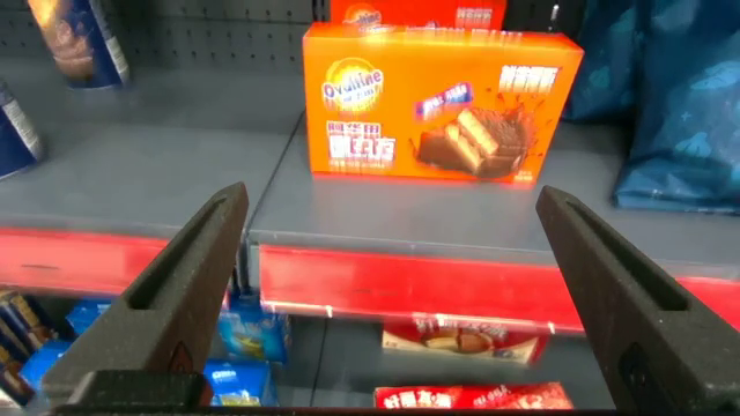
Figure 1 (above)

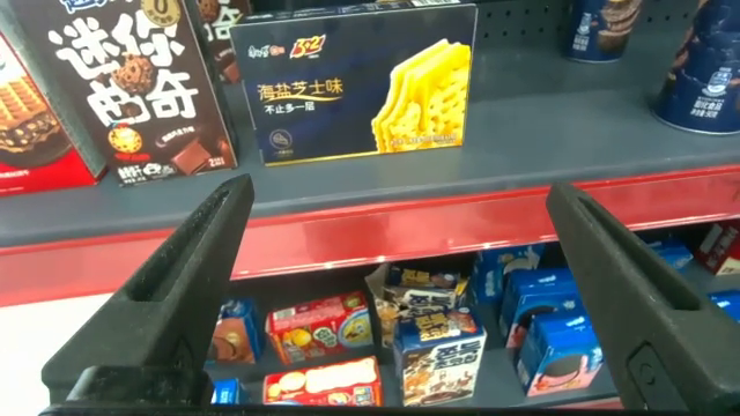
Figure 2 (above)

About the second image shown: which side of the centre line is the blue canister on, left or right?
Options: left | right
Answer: right
